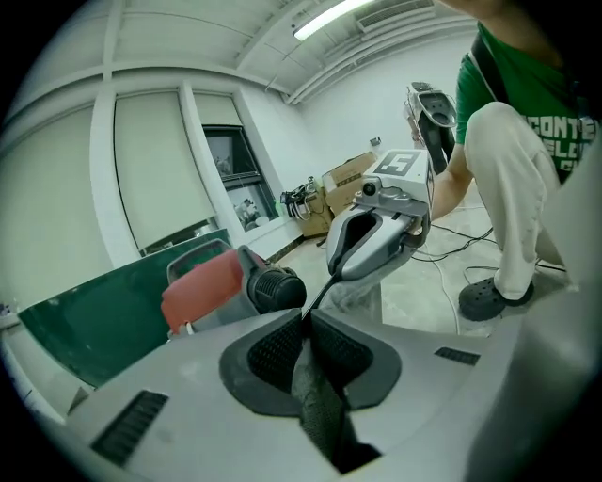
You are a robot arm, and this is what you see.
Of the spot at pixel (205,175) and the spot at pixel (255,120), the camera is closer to the spot at pixel (205,175).
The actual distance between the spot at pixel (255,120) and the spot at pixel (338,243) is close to 89 inches.
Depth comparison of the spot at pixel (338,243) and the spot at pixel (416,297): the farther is the spot at pixel (416,297).
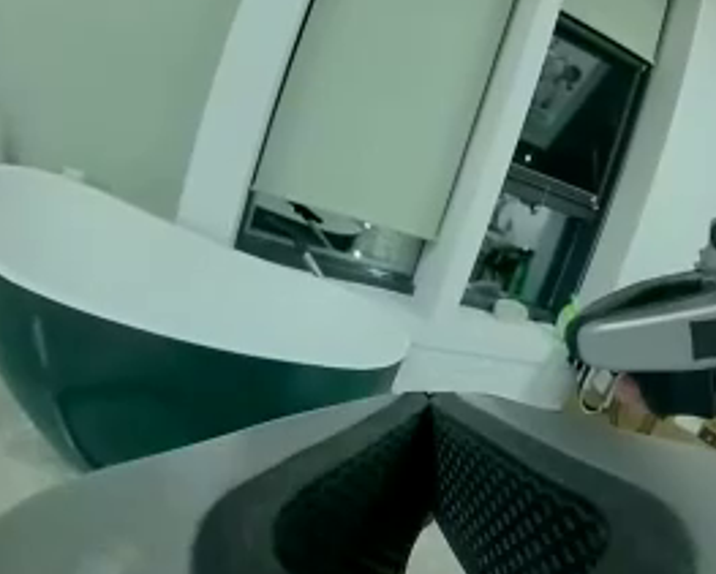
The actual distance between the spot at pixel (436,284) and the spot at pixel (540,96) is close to 38 inches.
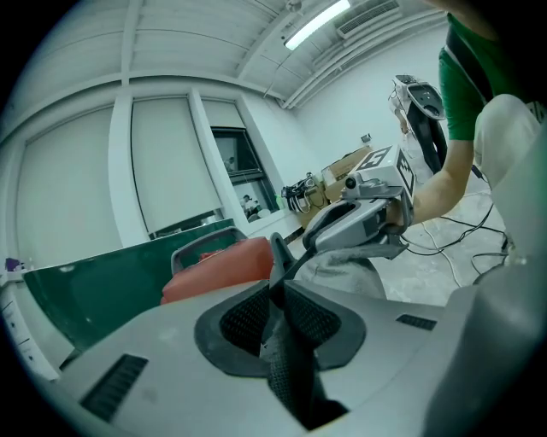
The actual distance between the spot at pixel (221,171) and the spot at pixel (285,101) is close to 97 inches.
